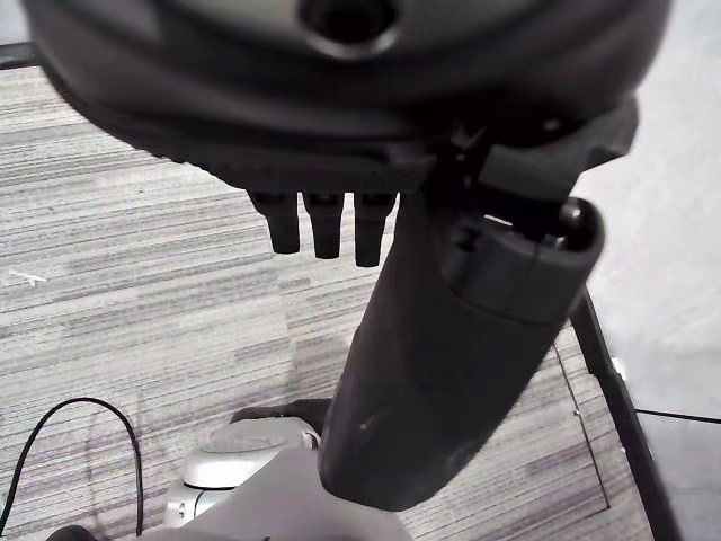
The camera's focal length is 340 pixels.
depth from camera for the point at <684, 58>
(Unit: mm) ~442 mm
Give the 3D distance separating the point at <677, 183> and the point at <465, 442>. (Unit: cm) ~60.6 cm
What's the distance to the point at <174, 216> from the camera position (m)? ~0.603 m
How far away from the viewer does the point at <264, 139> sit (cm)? ~5.6 cm
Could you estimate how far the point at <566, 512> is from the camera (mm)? ~582 mm
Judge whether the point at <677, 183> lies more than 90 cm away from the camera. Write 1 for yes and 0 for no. 0
